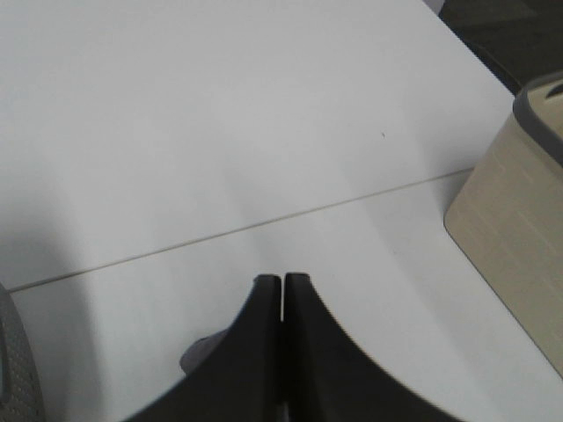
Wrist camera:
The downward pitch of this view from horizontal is 56 deg.
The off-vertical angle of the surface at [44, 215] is 90 deg.
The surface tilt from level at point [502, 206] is 86 deg.
